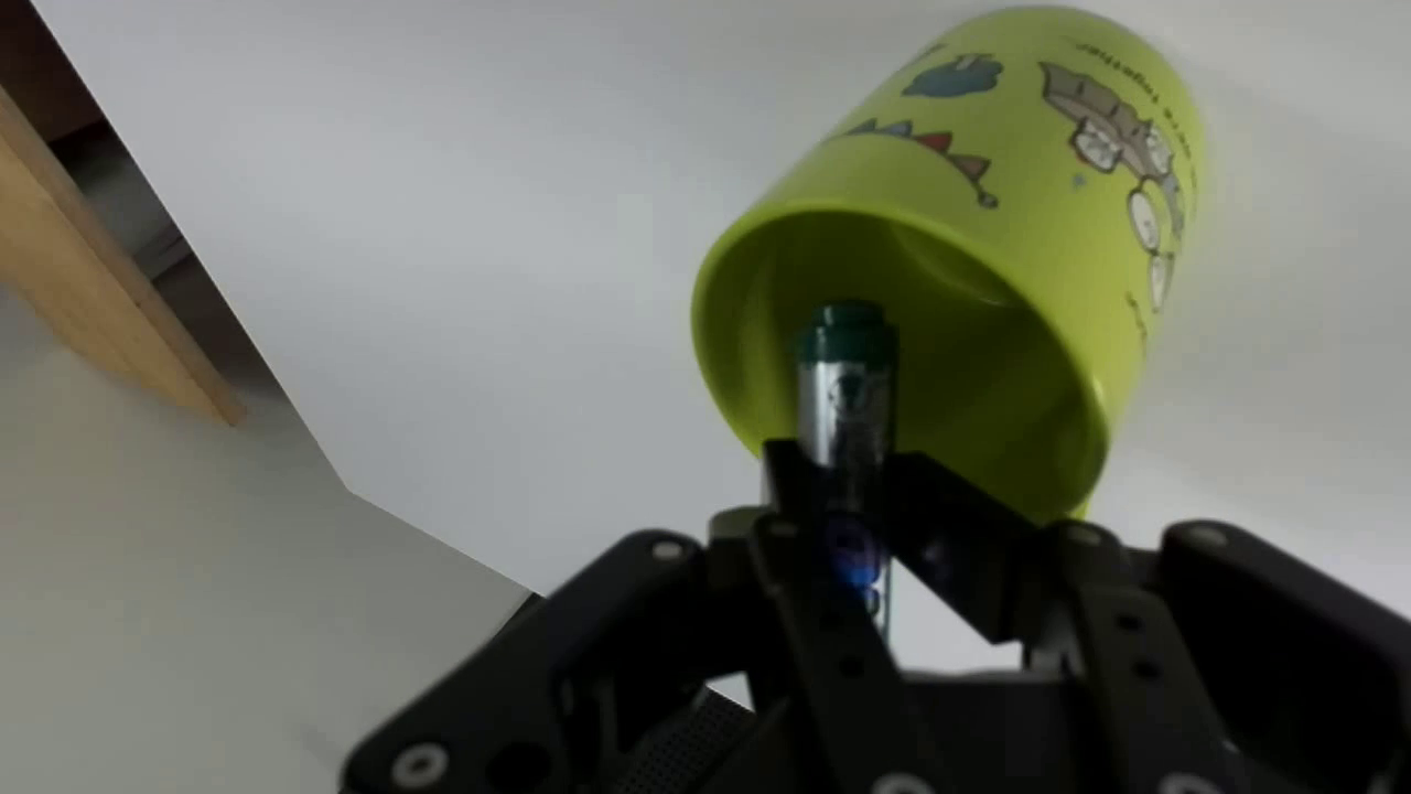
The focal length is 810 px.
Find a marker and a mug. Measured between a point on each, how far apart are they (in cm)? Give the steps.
Marker: at (848, 412), depth: about 16.0 cm
Mug: at (1058, 178), depth: about 14.0 cm
Difference across the image: about 5.3 cm
Depth difference = 16.0 - 14.0 = 2.0 cm
Straight-line distance = sqrt(difference across the image^2 + depth difference^2) = sqrt(5.3^2 + 2.0^2) = 5.7 cm
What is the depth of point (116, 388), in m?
1.25
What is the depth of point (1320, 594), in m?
0.11
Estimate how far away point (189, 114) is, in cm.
45.3
